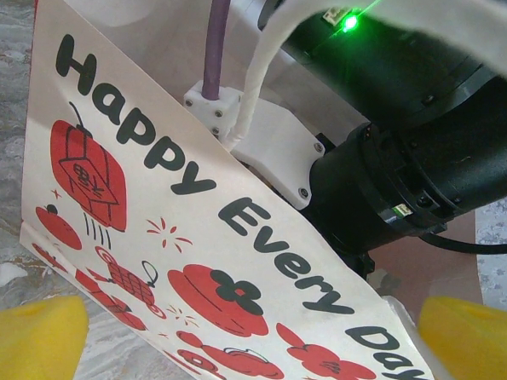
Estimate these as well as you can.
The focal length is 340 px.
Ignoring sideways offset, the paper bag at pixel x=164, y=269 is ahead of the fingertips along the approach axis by 7.2cm.
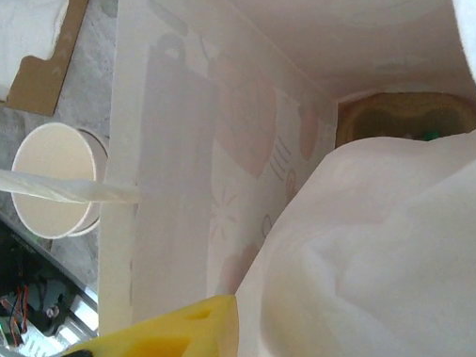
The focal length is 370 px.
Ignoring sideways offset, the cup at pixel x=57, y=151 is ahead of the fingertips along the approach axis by 20.3cm.
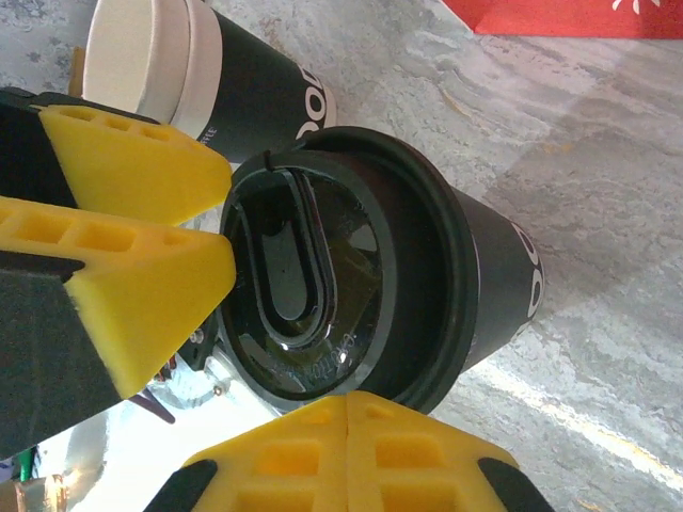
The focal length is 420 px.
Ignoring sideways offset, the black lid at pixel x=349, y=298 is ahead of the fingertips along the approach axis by 2.6cm.
